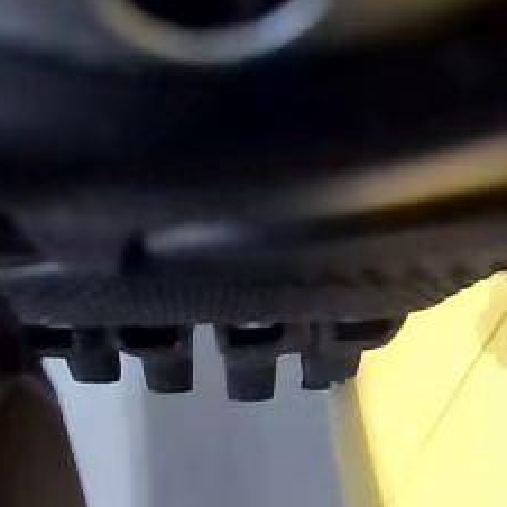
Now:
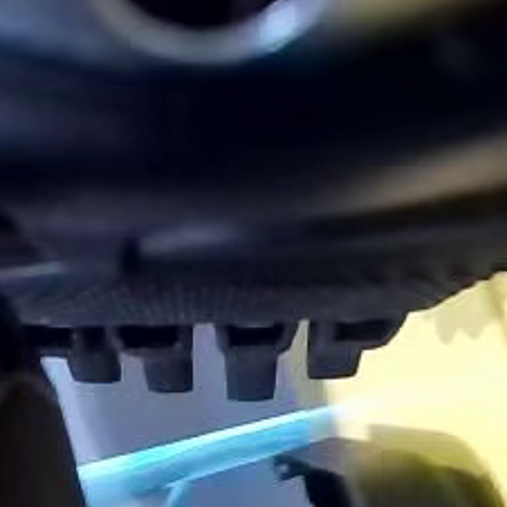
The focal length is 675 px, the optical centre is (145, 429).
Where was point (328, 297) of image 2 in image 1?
on the gripper
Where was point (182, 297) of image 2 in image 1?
on the gripper
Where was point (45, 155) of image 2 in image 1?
on the gripper
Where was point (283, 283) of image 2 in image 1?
on the gripper
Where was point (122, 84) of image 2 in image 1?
on the gripper
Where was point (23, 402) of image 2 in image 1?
on the gripper
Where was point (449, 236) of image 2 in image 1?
on the gripper
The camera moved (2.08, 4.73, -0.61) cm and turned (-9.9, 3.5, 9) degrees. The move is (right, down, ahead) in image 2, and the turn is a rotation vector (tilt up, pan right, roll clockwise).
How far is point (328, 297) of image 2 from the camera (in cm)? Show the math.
In image 1: it moves with the camera, so can't triangulate
Estimated depth ≈ 7.6 cm
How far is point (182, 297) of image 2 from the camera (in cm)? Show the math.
In image 1: it moves with the camera, so can't triangulate
Estimated depth ≈ 7.4 cm
